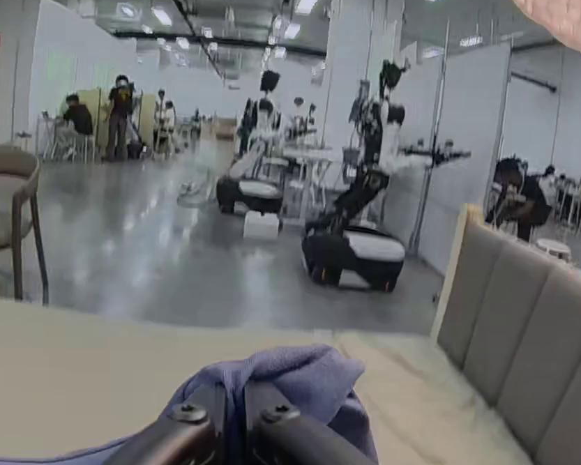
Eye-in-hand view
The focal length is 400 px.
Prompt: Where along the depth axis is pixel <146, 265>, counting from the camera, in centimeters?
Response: About 256.7 cm

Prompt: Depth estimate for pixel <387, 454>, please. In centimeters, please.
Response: About 64.6 cm

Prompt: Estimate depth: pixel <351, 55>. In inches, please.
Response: About 221.6 in

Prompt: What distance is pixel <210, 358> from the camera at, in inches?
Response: About 34.4 in

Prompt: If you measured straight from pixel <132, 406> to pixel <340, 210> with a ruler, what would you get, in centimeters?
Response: About 218.8 cm

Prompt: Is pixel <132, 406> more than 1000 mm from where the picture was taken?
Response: No

